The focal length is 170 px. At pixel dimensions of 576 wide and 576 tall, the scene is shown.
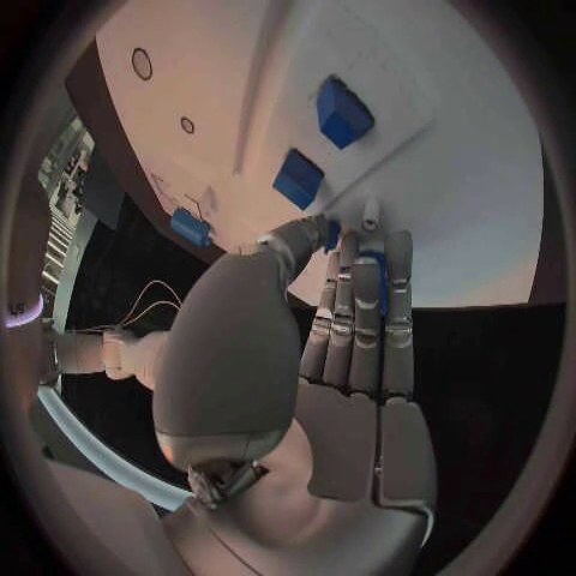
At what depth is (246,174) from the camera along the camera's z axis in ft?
0.363

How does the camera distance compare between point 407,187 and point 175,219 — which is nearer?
point 407,187

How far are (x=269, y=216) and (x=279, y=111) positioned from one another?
3.46 inches

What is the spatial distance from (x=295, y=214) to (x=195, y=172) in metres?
0.105

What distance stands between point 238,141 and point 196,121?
33 mm

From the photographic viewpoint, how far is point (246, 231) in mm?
192

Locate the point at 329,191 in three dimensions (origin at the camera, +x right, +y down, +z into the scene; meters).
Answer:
(0.024, -0.046, 0.089)

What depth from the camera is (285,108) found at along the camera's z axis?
5.8 cm

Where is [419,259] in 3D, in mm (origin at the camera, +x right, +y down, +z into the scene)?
(104, -18, 105)

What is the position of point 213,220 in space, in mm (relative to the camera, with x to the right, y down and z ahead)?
(-109, -77, 210)

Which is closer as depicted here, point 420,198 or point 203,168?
point 420,198

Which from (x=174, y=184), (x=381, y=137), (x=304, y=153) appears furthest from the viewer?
(x=174, y=184)

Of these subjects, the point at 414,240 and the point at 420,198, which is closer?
the point at 420,198

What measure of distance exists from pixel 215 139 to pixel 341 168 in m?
0.082

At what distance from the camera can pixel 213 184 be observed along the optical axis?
0.136m

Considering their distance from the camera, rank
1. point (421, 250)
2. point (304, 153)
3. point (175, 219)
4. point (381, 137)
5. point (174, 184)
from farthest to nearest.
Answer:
1. point (175, 219)
2. point (174, 184)
3. point (421, 250)
4. point (304, 153)
5. point (381, 137)

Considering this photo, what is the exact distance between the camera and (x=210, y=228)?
9.46 inches

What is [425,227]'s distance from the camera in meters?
0.080

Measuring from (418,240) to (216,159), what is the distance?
154 mm

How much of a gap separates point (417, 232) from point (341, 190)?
0.191 ft

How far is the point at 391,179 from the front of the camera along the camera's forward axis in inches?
2.74

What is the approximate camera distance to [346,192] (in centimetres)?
9.2

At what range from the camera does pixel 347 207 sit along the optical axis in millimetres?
102
